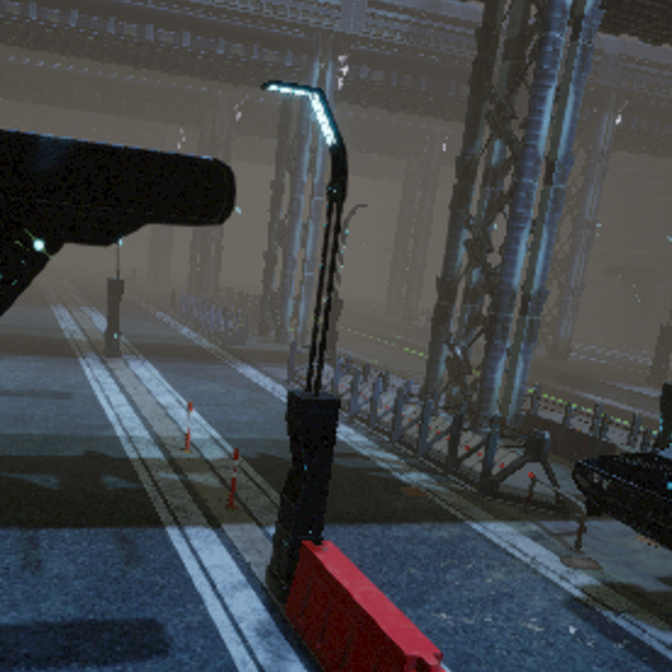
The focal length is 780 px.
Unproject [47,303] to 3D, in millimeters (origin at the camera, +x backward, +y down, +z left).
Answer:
(-39176, -1522, 14817)

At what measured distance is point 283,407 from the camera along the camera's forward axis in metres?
20.3

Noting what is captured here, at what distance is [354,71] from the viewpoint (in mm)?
32755

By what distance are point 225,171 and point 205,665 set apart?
5287 millimetres

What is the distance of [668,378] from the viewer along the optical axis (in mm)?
37351

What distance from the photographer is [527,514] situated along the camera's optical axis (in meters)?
13.7

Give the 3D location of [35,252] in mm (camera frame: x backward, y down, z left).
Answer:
(-8365, -869, 3272)

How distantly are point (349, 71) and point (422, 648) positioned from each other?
2919cm

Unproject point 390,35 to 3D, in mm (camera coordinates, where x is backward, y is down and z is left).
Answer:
(-32631, -11285, -1903)

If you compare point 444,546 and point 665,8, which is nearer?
point 444,546

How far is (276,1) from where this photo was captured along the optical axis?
100 ft

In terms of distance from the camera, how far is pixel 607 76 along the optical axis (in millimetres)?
36669

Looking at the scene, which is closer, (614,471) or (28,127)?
(614,471)

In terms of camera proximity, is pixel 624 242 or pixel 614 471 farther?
pixel 624 242

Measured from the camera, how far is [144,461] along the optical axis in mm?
13936

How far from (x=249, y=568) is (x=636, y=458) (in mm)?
5329

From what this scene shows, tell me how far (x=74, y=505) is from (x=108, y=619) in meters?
3.66

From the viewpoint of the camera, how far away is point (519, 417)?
19761 millimetres

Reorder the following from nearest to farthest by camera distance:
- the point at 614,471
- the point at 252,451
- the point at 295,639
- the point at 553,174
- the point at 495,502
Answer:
the point at 295,639 → the point at 614,471 → the point at 495,502 → the point at 252,451 → the point at 553,174

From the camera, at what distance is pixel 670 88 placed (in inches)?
1503

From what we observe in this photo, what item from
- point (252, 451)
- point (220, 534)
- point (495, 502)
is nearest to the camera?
point (220, 534)

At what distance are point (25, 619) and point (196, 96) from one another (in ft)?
134

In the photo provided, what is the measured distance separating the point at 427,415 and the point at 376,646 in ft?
32.8
